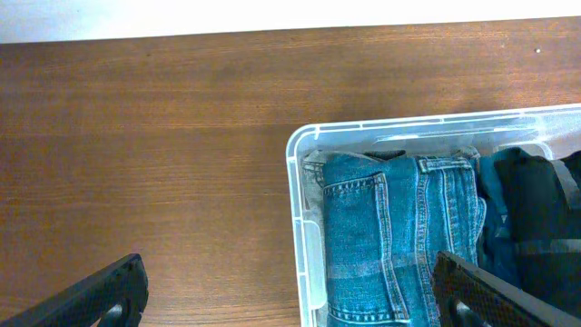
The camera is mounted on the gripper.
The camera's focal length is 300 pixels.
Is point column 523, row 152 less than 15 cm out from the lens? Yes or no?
No
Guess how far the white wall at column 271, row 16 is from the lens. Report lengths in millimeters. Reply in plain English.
In camera coordinates, the white wall at column 271, row 16 has a depth of 434 mm.
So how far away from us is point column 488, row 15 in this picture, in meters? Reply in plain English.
The depth of point column 488, row 15 is 0.449 m.
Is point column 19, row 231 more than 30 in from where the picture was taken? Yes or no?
No
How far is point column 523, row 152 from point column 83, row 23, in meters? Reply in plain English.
In the real scene, point column 523, row 152 and point column 83, row 23 are separated by 0.606 m, point to point.
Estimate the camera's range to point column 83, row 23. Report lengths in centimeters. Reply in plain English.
Along the camera's viewing axis, point column 83, row 23 is 42.6 cm out.
